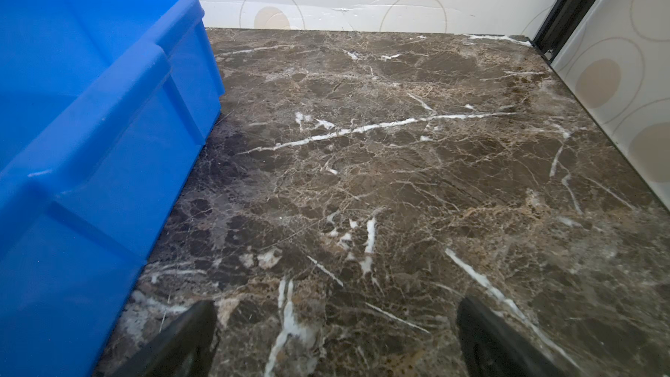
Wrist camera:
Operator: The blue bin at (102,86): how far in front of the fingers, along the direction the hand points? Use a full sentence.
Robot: Measured along the approach axis, the fingertips are short of the blue bin at (102,86) by 66 millimetres.
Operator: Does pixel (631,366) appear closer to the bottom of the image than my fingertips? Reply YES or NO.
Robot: YES.
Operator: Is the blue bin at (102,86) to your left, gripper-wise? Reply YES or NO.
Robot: YES.
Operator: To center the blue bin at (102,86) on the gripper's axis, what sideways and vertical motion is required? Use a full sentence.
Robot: Aligning the claw with the blue bin at (102,86) in the end effector's frame takes 113 millimetres left and 66 millimetres up.
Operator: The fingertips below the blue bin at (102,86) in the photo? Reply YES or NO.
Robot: YES.
